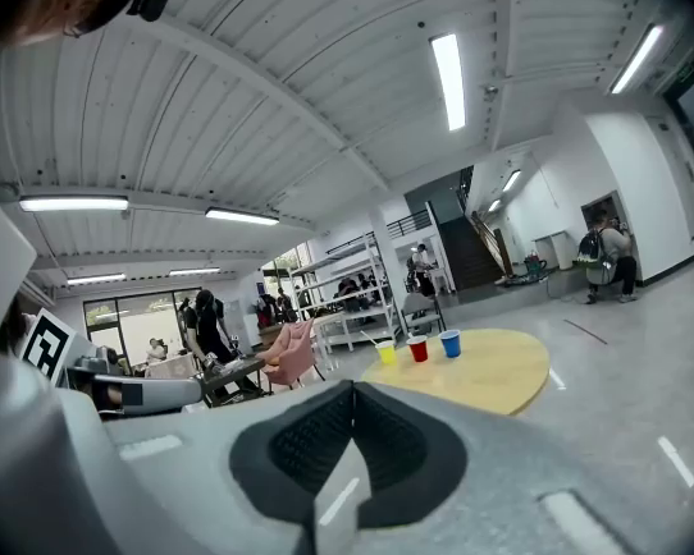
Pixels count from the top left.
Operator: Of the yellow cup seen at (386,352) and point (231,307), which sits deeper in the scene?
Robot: Point (231,307)
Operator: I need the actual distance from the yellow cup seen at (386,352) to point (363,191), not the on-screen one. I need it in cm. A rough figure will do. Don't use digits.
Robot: Three hundred seventy-eight centimetres
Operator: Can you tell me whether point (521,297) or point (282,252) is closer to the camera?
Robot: Point (521,297)
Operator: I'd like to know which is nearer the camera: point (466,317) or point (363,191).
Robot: Point (466,317)
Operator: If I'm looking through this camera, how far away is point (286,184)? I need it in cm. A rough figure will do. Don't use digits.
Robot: Two hundred ninety-four centimetres
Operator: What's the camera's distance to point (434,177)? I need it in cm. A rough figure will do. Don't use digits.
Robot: Three hundred twenty-six centimetres
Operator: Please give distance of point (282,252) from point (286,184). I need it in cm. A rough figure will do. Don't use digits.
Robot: Two hundred fifty-eight centimetres
